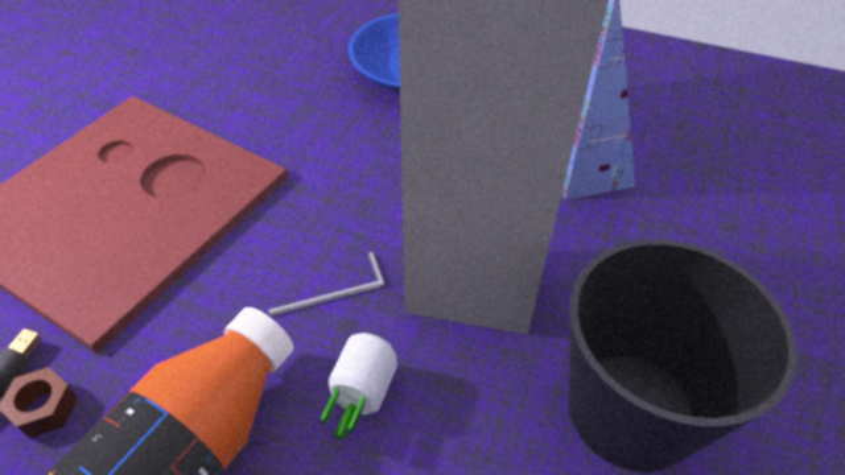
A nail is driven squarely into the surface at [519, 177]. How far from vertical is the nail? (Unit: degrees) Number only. 90
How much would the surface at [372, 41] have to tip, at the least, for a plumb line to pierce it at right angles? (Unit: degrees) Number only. 48
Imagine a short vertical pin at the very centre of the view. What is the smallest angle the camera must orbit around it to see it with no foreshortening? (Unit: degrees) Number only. 49
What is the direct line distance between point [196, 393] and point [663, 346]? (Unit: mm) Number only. 213
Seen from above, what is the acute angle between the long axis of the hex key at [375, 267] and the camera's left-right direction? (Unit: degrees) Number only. 19
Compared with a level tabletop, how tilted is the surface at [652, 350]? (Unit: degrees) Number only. 80
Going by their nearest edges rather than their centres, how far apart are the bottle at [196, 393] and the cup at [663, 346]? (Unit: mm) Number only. 125
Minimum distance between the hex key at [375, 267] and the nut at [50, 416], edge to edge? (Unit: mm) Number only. 96
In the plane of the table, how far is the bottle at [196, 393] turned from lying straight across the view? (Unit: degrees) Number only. 59
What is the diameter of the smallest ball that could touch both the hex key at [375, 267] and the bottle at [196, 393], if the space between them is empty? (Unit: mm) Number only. 23
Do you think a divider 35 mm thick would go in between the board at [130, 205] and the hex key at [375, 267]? Yes.
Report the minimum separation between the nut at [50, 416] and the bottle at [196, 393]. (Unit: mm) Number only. 36
